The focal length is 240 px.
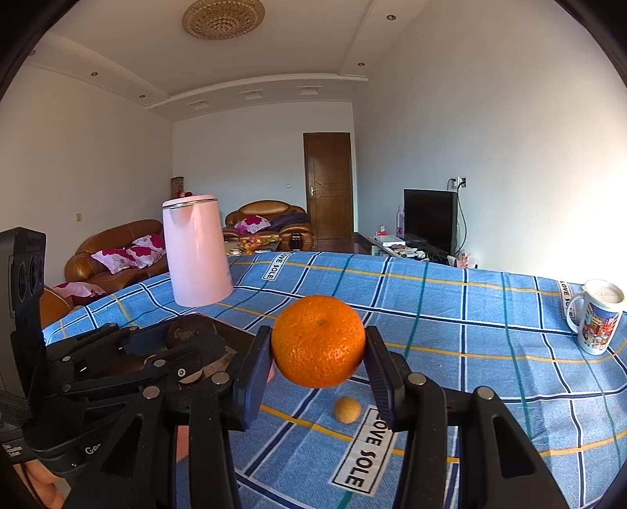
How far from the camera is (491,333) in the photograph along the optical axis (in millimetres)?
285

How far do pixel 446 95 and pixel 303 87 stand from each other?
275.0 centimetres

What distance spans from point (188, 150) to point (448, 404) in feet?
16.375

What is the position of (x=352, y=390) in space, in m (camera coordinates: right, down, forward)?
(0.038, 0.128, 0.230)

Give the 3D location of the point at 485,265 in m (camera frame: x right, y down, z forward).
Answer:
(1.107, -0.030, 1.297)

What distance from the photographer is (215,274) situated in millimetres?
454

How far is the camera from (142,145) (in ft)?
9.058

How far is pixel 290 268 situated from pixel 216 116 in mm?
4610

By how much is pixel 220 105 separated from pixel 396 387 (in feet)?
15.822

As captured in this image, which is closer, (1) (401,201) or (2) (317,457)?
(2) (317,457)

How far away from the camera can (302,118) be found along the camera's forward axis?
3.835 metres

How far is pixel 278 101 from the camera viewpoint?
3622 millimetres

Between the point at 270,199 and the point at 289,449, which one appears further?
the point at 270,199

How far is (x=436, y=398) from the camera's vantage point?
0.204ft

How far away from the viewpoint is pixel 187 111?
3.241 m

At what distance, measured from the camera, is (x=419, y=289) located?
0.391 metres

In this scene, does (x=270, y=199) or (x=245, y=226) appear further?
(x=270, y=199)

